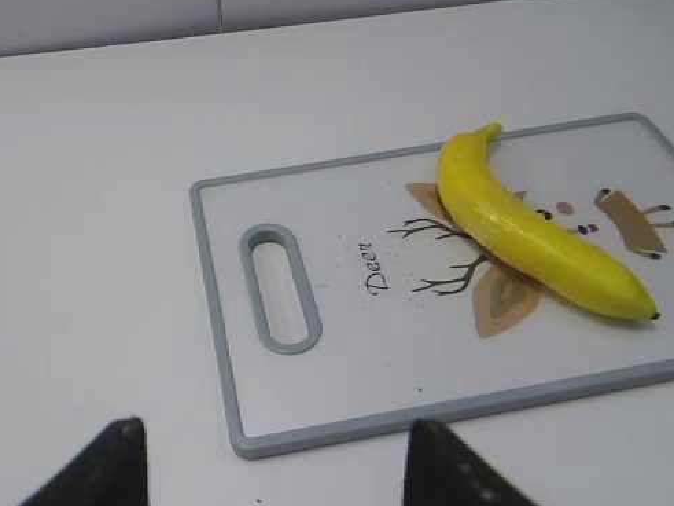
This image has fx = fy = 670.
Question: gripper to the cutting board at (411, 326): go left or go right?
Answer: Right

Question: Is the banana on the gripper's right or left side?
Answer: Right

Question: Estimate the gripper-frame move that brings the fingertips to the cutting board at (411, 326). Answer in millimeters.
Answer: 88 mm right, 96 mm down and 287 mm forward

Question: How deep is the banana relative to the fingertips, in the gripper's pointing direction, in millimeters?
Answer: Approx. 308 mm

